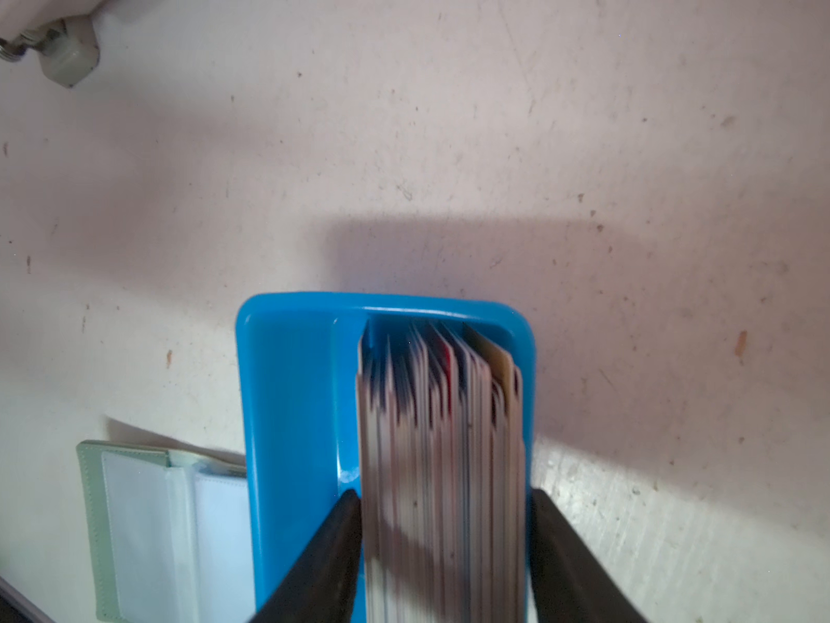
### In photo terms, if a rope tied to the card holder near x=139, y=517 is pulled rightwards, does the card holder near x=139, y=517 move away from the centre or toward the centre?
toward the centre

### Should someone behind the camera, looking the same way, grab the card holder near x=139, y=517 with their left or right hand to avoid reaching across their body?
left

